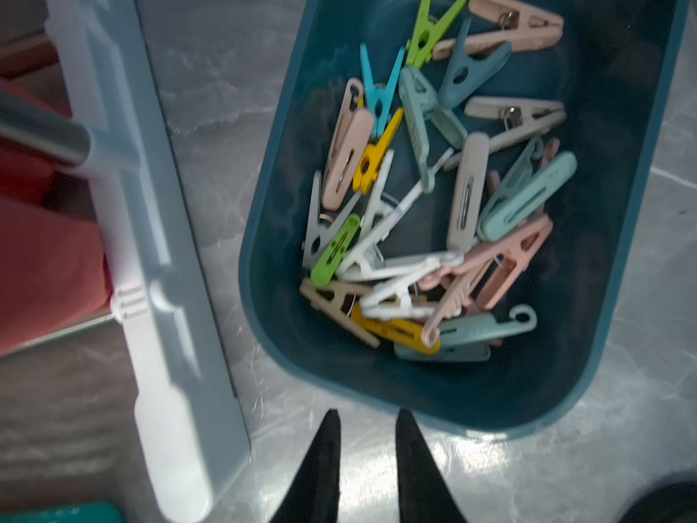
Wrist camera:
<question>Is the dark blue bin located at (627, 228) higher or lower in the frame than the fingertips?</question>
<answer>In the frame, the dark blue bin located at (627, 228) appears higher than the fingertips.</answer>
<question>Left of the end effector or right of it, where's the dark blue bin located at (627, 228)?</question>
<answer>That's right.</answer>
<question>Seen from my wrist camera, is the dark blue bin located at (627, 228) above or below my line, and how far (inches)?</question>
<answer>Jog 1.6 in up.</answer>
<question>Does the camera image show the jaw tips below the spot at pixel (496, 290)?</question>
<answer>Yes.</answer>
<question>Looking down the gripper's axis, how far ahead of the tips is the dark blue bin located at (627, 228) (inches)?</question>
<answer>The dark blue bin located at (627, 228): 2.3 in.</answer>
